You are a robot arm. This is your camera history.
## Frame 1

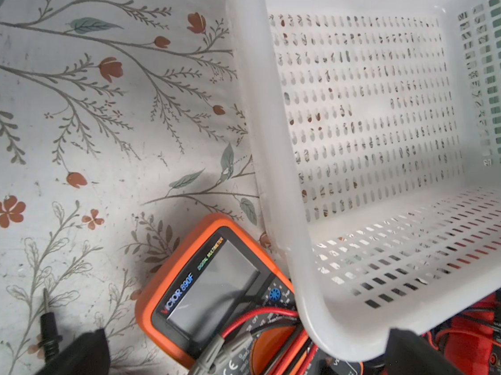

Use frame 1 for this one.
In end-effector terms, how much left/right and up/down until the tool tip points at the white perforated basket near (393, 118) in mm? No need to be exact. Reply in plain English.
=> Shift it 153 mm to the right and 1 mm up.
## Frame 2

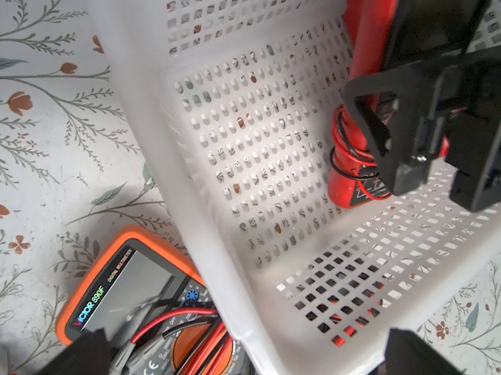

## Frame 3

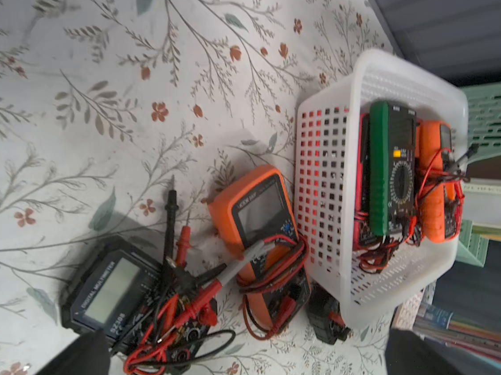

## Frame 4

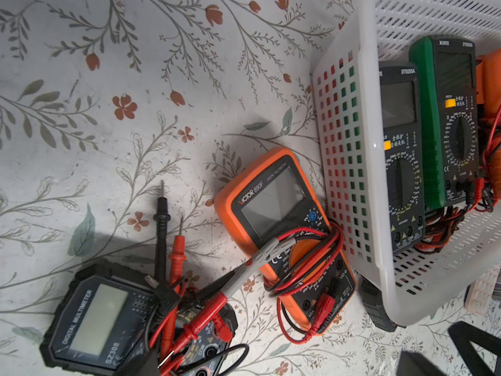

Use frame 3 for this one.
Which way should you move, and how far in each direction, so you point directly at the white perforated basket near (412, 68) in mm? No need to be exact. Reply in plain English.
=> The move is 191 mm to the right and 40 mm up.
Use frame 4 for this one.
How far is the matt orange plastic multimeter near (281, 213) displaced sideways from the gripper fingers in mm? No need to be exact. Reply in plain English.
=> 6 mm to the right, approximately.
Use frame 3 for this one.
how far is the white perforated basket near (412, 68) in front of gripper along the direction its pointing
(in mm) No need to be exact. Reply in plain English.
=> Something like 288 mm.
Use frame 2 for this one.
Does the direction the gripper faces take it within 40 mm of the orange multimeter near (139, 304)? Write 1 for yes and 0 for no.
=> 0
